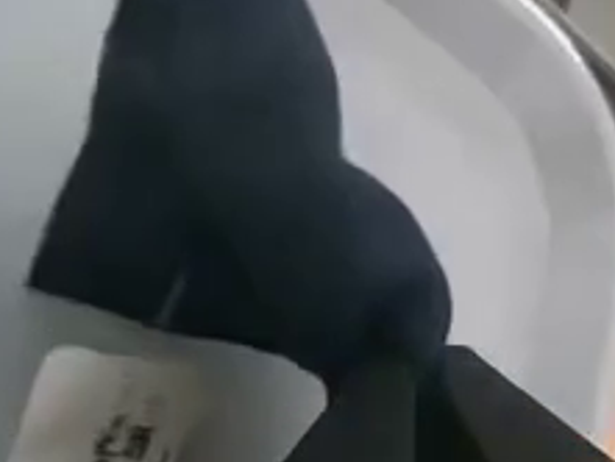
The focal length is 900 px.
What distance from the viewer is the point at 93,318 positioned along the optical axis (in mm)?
191

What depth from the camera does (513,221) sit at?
27.2cm

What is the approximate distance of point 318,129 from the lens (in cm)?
13.6

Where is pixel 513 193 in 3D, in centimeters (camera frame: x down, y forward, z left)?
(-1.1, 27.4, -6.2)

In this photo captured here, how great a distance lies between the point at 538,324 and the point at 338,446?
199 mm

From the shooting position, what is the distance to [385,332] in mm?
125

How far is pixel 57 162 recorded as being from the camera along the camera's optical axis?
0.194 m

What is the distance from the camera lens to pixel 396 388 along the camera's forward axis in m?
0.093

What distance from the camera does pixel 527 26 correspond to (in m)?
0.265

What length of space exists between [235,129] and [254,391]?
8.5 cm

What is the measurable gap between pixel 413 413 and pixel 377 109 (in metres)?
0.173

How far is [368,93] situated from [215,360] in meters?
0.092

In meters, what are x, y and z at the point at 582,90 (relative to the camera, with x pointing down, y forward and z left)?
(-0.043, 0.273, -0.083)

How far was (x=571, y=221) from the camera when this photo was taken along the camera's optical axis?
0.275 meters

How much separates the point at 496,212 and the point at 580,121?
39 millimetres

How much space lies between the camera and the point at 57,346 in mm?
186

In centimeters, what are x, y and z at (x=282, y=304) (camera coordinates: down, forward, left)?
(1.1, 13.2, 0.4)

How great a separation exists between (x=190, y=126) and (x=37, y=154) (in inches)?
2.71
